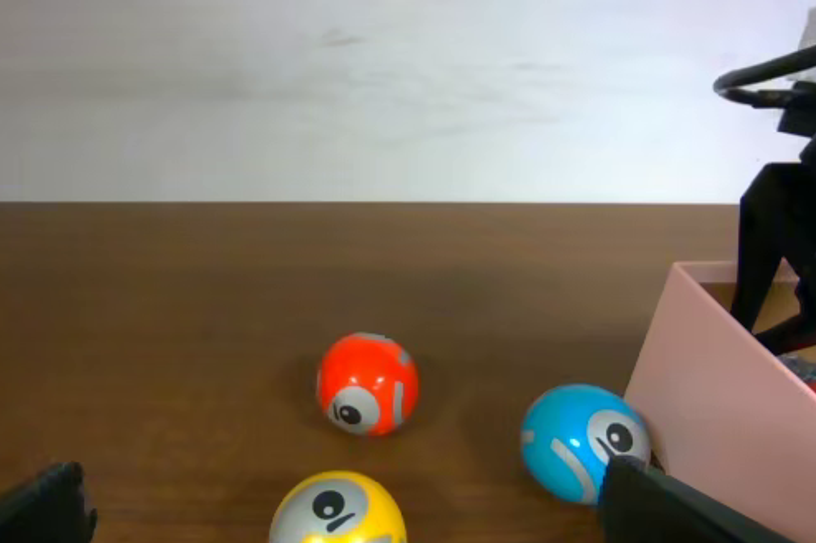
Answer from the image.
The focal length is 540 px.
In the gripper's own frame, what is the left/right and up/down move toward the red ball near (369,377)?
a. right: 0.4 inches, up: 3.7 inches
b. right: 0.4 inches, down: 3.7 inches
b
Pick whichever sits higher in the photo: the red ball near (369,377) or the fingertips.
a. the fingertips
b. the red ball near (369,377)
b
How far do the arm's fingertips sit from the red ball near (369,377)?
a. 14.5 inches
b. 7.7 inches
b
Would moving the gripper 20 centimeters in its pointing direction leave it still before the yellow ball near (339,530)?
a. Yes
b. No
b
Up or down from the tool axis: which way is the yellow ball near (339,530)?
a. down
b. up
a
